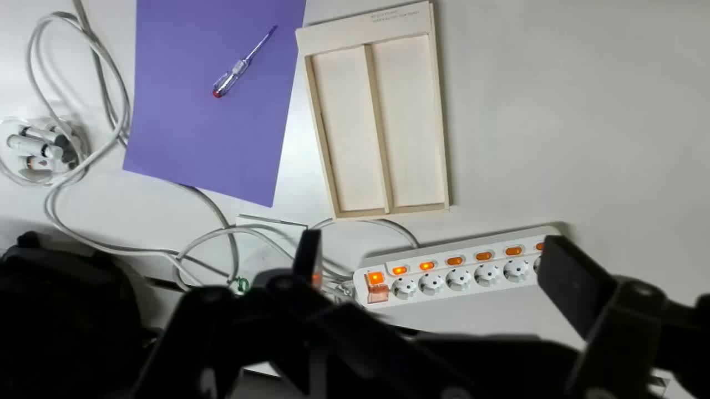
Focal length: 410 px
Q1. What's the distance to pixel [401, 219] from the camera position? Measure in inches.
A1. 25.4 inches

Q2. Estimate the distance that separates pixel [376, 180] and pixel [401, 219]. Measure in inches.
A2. 3.0 inches

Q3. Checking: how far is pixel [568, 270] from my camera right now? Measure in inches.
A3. 5.5 inches

